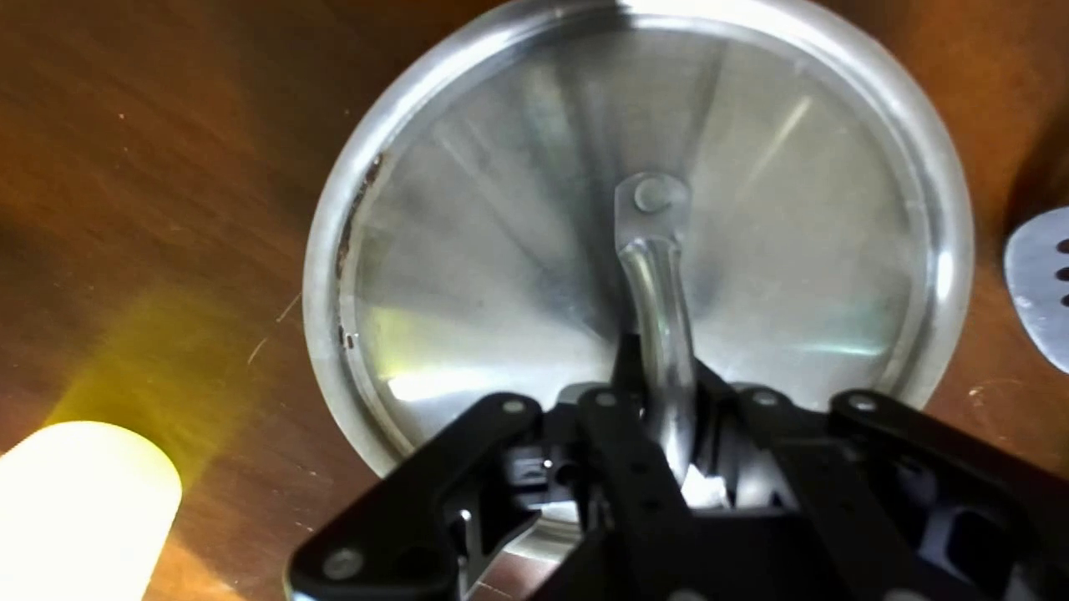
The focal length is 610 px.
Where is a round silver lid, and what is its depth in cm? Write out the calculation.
Position in the image: (740, 94)
Endpoints: (307, 255), (961, 173)
Apparent size = sqrt((961 - 307)**2 + (255 - 173)**2) = 659 px
True size ~ 17.7 cm
Distance from the camera = focal length * true size / apparent size = 610 * 17.7 / 659 = 16.4 cm
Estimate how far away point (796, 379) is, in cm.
18.4
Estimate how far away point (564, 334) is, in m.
0.178
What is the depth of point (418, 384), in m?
0.189
